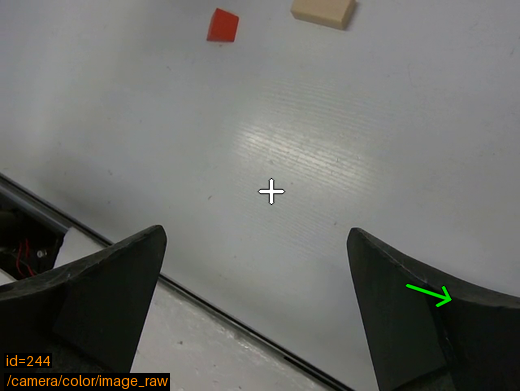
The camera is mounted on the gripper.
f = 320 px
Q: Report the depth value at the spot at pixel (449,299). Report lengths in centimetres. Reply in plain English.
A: The z-distance from the camera to the spot at pixel (449,299) is 6.8 cm.
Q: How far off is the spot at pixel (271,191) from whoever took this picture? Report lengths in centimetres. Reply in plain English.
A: From where the picture was taken, the spot at pixel (271,191) is about 33.4 cm away.
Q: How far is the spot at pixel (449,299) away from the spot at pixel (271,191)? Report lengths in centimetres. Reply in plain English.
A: The spot at pixel (449,299) and the spot at pixel (271,191) are 27.0 cm apart.
